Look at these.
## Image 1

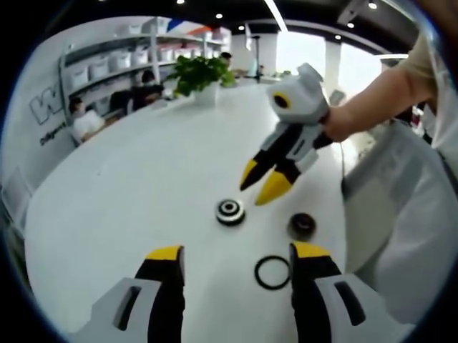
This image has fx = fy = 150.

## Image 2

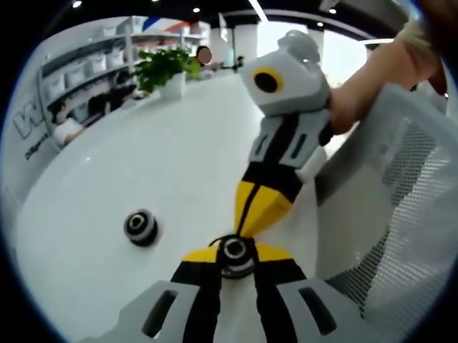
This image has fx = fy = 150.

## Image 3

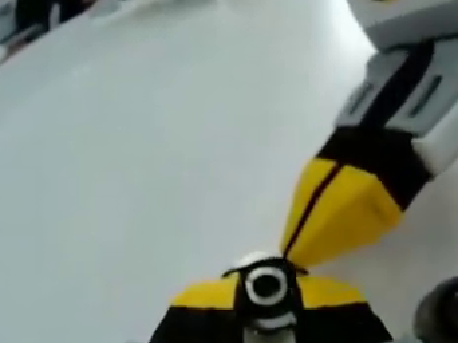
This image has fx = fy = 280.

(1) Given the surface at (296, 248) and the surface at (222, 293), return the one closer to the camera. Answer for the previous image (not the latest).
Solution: The surface at (222, 293)
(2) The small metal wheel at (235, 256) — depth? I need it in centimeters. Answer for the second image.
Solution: About 11.5 centimetres
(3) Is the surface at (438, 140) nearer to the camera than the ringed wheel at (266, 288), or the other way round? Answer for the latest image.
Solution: The surface at (438, 140)
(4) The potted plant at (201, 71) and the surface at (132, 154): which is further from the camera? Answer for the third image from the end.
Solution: The potted plant at (201, 71)
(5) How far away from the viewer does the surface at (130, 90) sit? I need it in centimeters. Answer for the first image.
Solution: About 143.2 centimetres
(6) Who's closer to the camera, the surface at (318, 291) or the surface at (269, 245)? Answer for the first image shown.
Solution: The surface at (318, 291)
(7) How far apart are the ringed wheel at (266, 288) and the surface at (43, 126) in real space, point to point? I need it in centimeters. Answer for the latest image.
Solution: About 33.2 centimetres
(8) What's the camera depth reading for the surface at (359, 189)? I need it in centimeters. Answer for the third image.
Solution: About 9.6 centimetres
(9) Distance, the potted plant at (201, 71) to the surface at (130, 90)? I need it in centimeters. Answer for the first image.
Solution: About 159.9 centimetres
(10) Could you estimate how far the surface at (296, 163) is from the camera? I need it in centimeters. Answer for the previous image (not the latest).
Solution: About 10.8 centimetres
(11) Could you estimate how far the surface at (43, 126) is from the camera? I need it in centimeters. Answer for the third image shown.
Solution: About 30.5 centimetres
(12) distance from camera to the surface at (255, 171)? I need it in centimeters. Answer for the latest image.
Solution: About 20.1 centimetres
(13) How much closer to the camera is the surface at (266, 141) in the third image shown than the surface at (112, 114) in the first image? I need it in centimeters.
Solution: 116.5 centimetres
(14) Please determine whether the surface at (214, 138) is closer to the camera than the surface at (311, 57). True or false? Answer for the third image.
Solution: True
